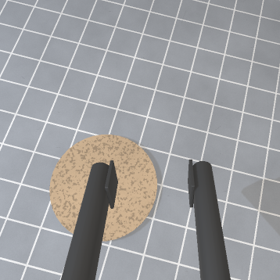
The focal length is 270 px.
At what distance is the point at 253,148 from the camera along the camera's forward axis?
243 mm

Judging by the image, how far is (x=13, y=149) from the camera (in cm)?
25.3

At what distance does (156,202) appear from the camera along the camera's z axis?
234 mm

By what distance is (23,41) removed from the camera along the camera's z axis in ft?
0.94

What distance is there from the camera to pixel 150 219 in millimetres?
230

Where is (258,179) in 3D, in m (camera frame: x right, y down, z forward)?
(0.108, 0.036, 0.235)

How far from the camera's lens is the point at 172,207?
0.23 metres

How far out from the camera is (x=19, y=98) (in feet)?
0.88

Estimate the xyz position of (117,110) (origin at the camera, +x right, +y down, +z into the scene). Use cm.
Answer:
(-2.0, -2.8, 26.0)

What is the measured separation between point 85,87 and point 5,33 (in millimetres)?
102

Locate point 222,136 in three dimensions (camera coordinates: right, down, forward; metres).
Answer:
(0.078, -0.003, 0.248)

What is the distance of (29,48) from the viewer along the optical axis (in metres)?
0.28

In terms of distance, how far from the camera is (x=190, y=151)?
245 millimetres
